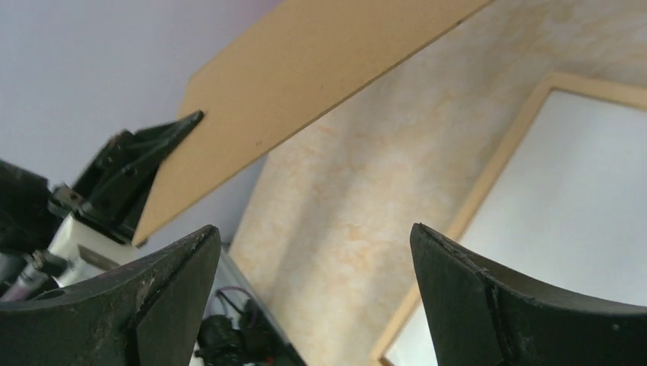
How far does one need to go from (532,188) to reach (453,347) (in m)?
0.342

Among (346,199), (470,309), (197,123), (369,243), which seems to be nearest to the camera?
(470,309)

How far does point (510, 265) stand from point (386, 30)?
0.316 m

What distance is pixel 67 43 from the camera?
0.530 m

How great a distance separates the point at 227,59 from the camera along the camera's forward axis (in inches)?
13.88

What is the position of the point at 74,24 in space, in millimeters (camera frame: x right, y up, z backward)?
(-402, 260, -526)

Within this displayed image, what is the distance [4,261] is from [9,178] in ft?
0.257

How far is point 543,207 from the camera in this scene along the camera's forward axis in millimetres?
366

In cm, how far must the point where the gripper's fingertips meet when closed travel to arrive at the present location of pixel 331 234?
44.0

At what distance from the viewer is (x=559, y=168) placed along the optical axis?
0.362 metres

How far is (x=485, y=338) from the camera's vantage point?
0.083 metres

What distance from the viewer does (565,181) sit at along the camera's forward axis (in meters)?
0.355

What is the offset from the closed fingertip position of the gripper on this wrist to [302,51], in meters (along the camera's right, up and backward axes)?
(-0.012, 0.120, -0.097)

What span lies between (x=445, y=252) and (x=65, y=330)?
0.101m

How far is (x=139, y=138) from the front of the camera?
0.313 meters

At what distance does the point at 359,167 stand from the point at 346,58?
376mm

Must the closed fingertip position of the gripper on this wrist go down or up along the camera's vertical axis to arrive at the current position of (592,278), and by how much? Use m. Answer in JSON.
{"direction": "down", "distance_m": 0.072}

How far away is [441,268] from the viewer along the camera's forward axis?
11.3 cm

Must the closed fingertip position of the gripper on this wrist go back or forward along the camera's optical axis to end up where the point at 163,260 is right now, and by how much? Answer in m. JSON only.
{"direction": "back", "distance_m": 0.051}

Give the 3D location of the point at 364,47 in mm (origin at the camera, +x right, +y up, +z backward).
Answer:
(24, 81, -193)

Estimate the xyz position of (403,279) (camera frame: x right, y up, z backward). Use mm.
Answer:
(113, -134, -470)

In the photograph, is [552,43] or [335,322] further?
[335,322]

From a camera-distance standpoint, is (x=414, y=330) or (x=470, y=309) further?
(x=414, y=330)

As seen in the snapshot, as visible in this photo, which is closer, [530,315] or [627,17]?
[530,315]

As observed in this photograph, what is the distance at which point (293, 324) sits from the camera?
0.607m

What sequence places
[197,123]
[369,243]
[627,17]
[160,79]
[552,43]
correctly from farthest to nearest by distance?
[160,79] → [369,243] → [552,43] → [627,17] → [197,123]

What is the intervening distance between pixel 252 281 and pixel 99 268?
48.6cm
